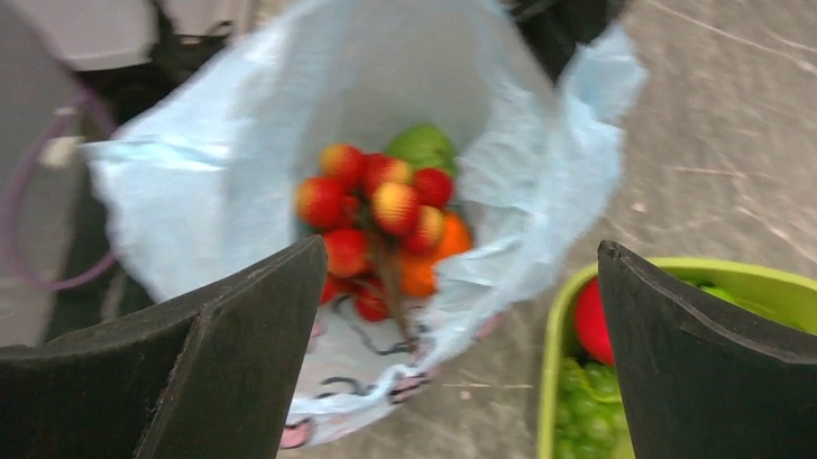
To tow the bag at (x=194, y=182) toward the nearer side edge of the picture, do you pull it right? No.
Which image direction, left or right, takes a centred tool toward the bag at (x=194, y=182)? Left.
